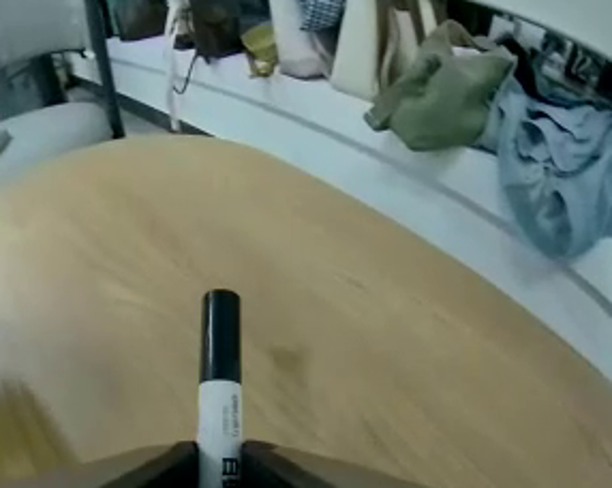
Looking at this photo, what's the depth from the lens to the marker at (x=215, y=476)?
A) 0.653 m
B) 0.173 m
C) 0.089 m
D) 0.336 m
C
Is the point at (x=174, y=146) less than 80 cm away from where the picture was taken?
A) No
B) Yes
B
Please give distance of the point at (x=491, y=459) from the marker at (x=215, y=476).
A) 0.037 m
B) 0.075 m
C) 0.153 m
C
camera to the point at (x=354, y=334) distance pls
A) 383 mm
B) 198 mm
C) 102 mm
B
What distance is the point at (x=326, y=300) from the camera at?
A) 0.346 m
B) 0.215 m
B
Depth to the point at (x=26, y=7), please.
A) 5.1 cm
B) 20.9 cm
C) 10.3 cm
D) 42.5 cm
D
